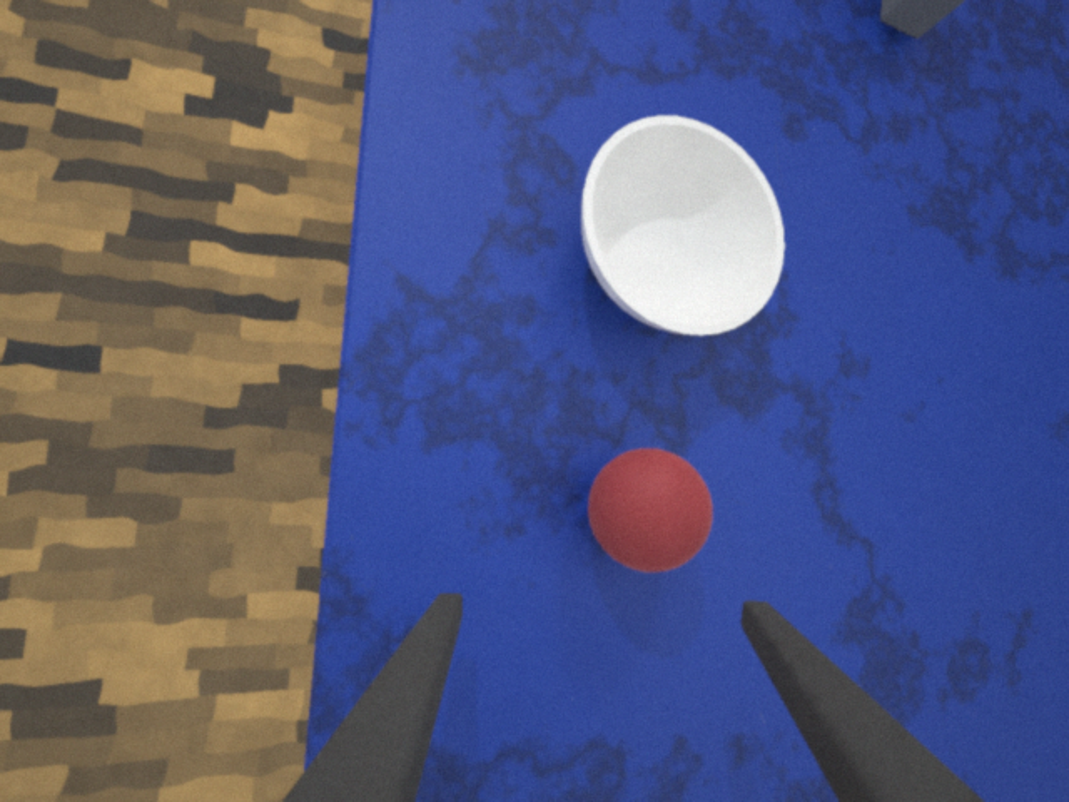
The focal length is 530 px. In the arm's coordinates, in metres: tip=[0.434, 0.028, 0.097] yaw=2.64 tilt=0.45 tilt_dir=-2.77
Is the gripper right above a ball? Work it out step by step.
Ball: at (650, 510)
Going straight down, the gripper lands at: (562, 584)
Gap right in the picture: about 0.014 m
Gap up in the picture: about 0.028 m
Picture right, in the arm's axes = (cos(yaw), sin(yaw)) = (cos(2.64), sin(2.64)) = (-0.877, 0.481)
Picture up, in the arm's axes = (-sin(yaw), cos(yaw)) = (-0.481, -0.877)
Move = gap right * picture right + gap up * picture up = 0.014 * (-0.877, 0.481) + 0.028 * (-0.481, -0.877) = (-0.026, -0.018) m
New position = tip + move = (0.434, 0.028) + (-0.026, -0.018) = (0.408, 0.010) m
Distance to move = sqrt((-0.026)^2 + (-0.018)^2) = 0.032 m
Lined up (within 0.02 m)? 0.032 >= 0.02, so no
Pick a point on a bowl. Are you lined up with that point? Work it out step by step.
Bowl: at (682, 226)
Going straight down, the gripper lands at: (562, 584)
Gap right in the picture: about 0.048 m
Gap up in the picture: about 0.138 m
Picture right, in the arm's axes = (cos(yaw), sin(yaw)) = (cos(2.64), sin(2.64)) = (-0.877, 0.481)
Picture up, in the arm's axes = (-sin(yaw), cos(yaw)) = (-0.481, -0.877)
Move = gap right * picture right + gap up * picture up = 0.048 * (-0.877, 0.481) + 0.138 * (-0.481, -0.877) = (-0.108, -0.098) m
New position = tip + move = (0.434, 0.028) + (-0.108, -0.098) = (0.326, -0.070) m
Distance to move = sqrt((-0.108)^2 + (-0.098)^2) = 0.146 m
Lined up (within 0.02 m)? 0.146 >= 0.02, so no
